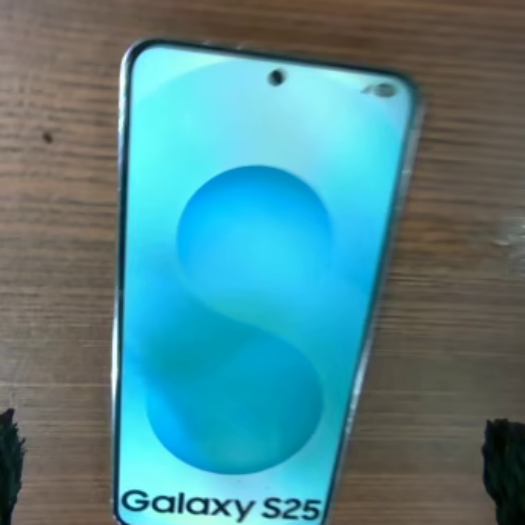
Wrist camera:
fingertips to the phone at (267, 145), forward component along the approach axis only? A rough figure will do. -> roughly 0.05 meters
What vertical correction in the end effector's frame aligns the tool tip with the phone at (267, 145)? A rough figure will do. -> up: 0.05 meters
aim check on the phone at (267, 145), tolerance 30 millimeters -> no
